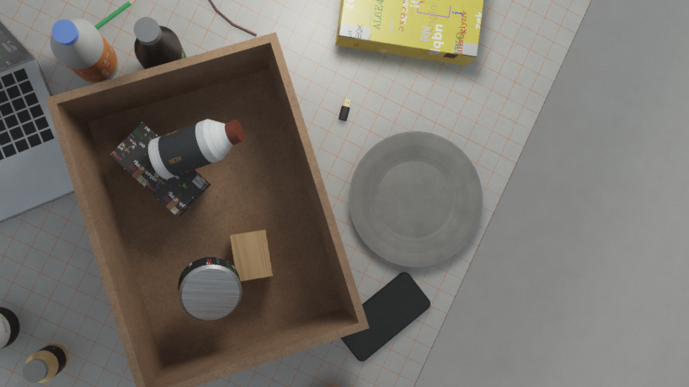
The Euclidean distance from the plate @ [415, 198] to the bottle @ [83, 50] measures 52.0 cm.
From where the picture was taken, the surface at [56, 348] is about 102.7 cm away.
From where the picture was taken, the bottle @ [83, 50] is about 93.2 cm away.
Looking through the camera, the plate @ [415, 198] is about 112.0 cm away.
Seen from the camera, the surface at [317, 192] lies at a depth of 94.5 cm.
